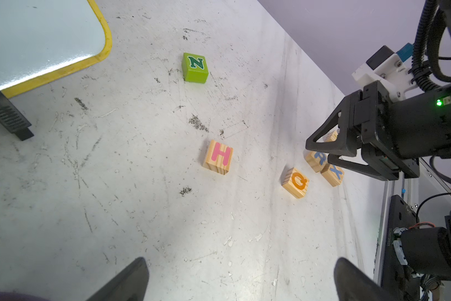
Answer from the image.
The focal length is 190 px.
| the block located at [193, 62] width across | 34 mm |
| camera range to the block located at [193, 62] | 245 mm |
